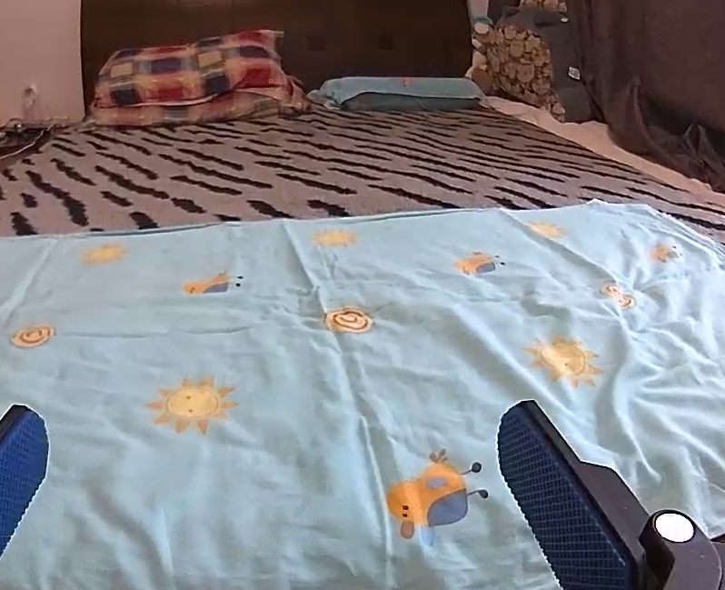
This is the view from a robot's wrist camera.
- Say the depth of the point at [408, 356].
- 43.2 cm
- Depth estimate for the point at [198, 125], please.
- 154.5 cm
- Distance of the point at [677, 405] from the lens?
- 36.2 cm
